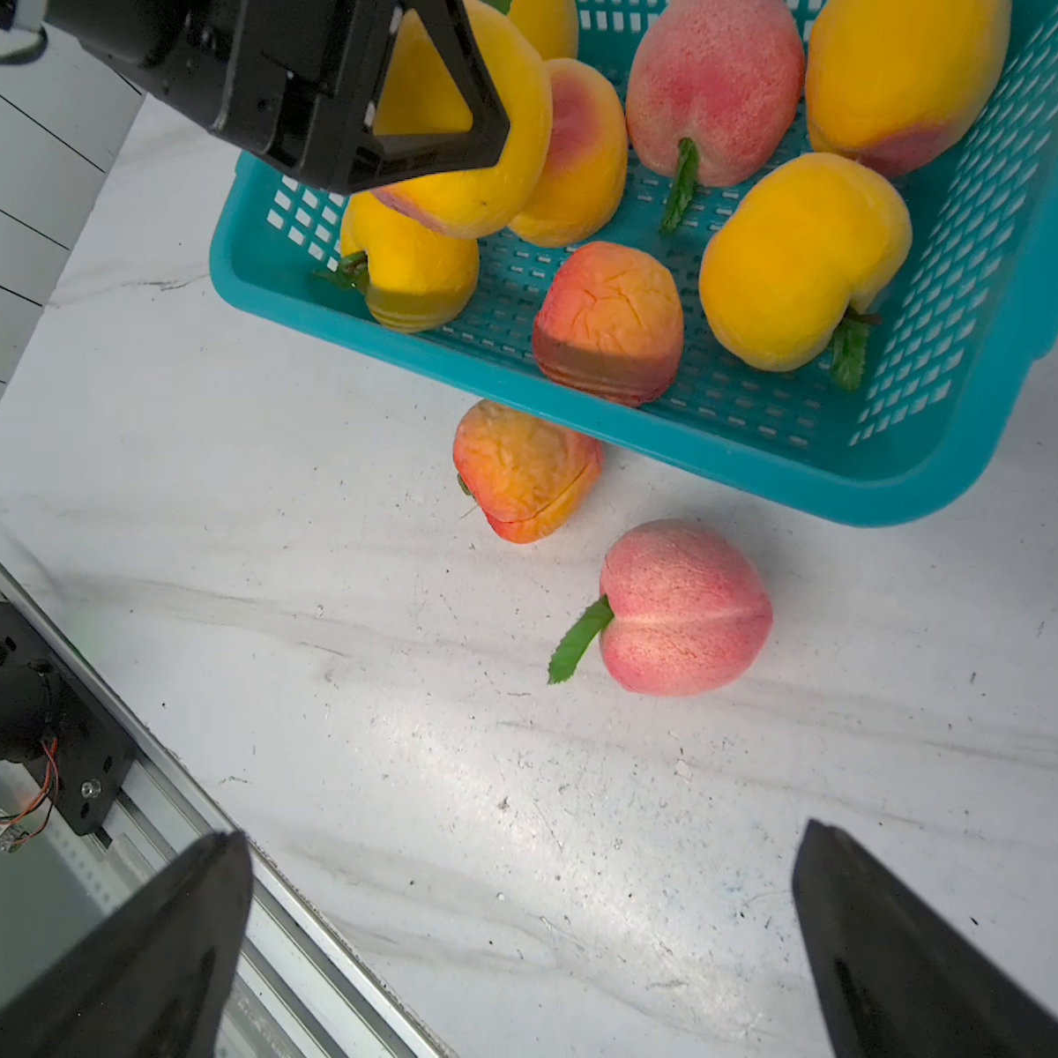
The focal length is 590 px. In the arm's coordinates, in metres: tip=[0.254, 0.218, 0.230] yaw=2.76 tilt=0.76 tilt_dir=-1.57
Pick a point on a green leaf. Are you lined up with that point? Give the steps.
Green leaf: at (580, 643)
Spot straight below the gripper: (666, 742)
Offset right in the image ≈ -0.025 m
Offset up in the image ≈ 0.042 m
Image right, in the arm's axes = (cos(yaw), sin(yaw)) = (cos(2.76), sin(2.76)) = (-0.928, 0.372)
Image up, in the arm's axes = (-sin(yaw), cos(yaw)) = (-0.372, -0.928)
Move = offset right × image right + offset up × image up = -0.025 × (-0.928, 0.372) + 0.042 × (-0.372, -0.928) = (0.008, -0.048) m
Goal = tip + move = (0.254, 0.218) + (0.008, -0.048) = (0.262, 0.170) m
Distance to move = √(0.008² + (-0.048)²) = 0.049 m
Lined up (within 0.02 m)? 0.049 ≥ 0.02, so no
